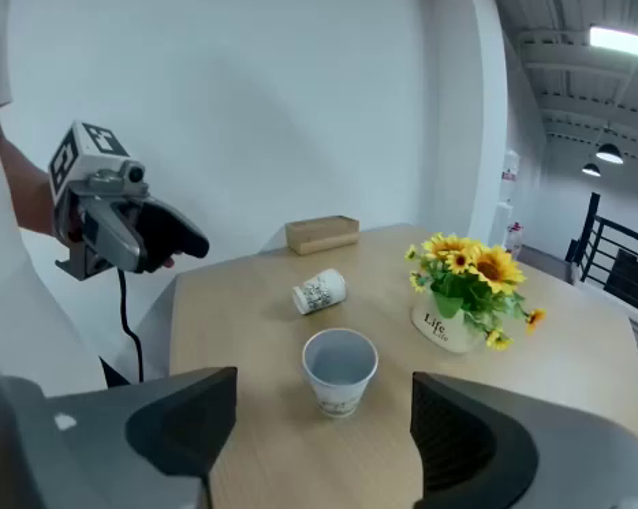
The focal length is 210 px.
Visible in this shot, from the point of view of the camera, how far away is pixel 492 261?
235mm

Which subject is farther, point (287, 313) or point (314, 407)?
point (287, 313)

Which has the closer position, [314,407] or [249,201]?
[314,407]

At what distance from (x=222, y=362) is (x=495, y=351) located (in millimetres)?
445

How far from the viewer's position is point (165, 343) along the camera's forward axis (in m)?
0.586

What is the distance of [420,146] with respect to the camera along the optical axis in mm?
946

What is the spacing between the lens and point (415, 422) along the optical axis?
70 mm

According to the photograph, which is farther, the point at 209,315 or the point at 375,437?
the point at 209,315

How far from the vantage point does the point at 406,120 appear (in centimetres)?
84.4

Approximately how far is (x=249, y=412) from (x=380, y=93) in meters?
1.070

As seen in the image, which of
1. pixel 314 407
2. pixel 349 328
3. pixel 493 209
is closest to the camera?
pixel 314 407

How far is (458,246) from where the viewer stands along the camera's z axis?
0.276 metres

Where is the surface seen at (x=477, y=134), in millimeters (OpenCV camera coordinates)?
(795, -624, 819)

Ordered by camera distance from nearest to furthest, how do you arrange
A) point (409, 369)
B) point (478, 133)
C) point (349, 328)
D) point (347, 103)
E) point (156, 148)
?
point (409, 369) < point (349, 328) < point (156, 148) < point (347, 103) < point (478, 133)

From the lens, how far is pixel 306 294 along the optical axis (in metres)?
0.357

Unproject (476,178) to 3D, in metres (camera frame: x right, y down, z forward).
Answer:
(0.812, -0.411, 0.895)

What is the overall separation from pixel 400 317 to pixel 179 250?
370mm

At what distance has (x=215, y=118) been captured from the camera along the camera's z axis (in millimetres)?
494

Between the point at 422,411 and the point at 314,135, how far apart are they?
0.764m

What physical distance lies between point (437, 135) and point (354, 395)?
130.8cm

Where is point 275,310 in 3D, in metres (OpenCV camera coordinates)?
(-0.087, 0.110, 0.393)

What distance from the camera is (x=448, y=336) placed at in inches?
10.53

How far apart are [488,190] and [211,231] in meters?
1.429
